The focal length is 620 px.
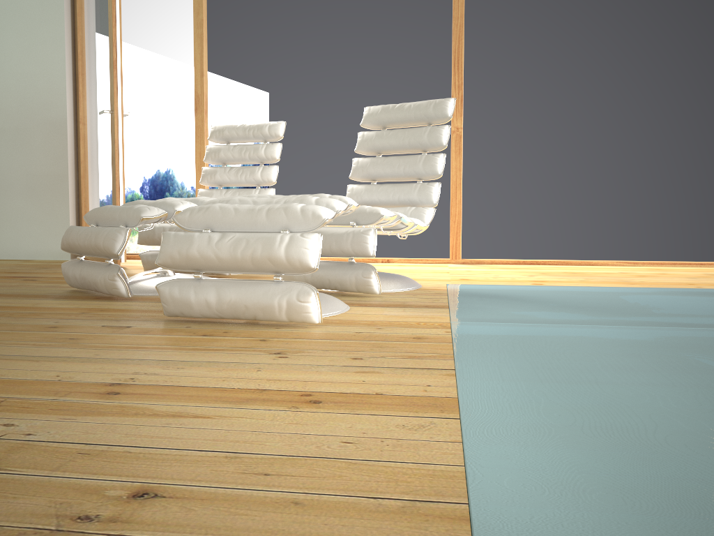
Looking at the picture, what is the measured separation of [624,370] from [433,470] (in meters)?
0.76

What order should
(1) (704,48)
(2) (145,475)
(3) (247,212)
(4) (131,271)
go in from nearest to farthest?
(2) (145,475)
(3) (247,212)
(4) (131,271)
(1) (704,48)

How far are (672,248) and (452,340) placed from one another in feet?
10.0

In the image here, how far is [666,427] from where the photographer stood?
106cm

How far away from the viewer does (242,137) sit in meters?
4.15

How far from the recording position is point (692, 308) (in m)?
2.37

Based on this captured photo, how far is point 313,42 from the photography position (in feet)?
14.6

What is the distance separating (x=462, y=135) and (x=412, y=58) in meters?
0.65

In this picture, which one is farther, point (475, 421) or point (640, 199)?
point (640, 199)

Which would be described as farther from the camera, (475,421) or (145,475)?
(475,421)

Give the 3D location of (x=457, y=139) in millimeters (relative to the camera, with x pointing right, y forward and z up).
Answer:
(706, 4332, 772)

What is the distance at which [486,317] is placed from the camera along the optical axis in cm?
216

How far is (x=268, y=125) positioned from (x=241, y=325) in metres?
2.35

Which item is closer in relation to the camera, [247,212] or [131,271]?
[247,212]

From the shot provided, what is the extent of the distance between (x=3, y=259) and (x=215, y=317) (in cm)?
350

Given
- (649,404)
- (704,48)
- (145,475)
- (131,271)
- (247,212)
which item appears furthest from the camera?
(704,48)

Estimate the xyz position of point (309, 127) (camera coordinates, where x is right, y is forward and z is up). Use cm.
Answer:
(-35, 449, 89)

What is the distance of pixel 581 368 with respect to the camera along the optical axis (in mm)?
1457

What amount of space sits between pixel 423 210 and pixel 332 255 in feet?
1.95

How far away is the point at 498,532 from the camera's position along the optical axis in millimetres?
713

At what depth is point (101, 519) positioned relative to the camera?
0.74 meters

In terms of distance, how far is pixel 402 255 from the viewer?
14.6 feet

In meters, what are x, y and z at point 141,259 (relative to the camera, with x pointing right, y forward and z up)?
(-1.23, 3.54, -0.06)
